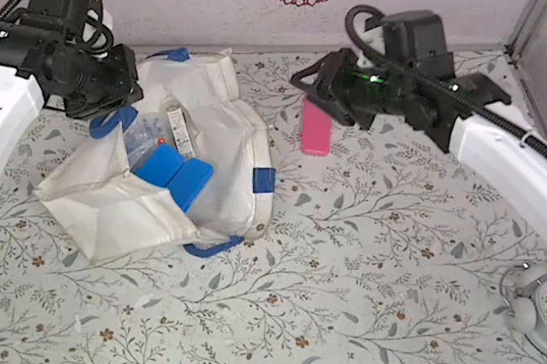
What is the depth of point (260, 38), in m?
1.278
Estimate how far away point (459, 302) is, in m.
0.913
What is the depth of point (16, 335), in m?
0.877
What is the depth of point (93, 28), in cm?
72.8
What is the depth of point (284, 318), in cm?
89.4
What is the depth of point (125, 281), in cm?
93.2
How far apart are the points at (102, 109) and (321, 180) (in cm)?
46.4
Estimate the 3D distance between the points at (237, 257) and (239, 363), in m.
0.161
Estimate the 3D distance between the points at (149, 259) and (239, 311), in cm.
16.0
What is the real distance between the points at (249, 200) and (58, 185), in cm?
28.8
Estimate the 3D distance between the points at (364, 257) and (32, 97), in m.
0.619
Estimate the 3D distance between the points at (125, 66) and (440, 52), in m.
0.356
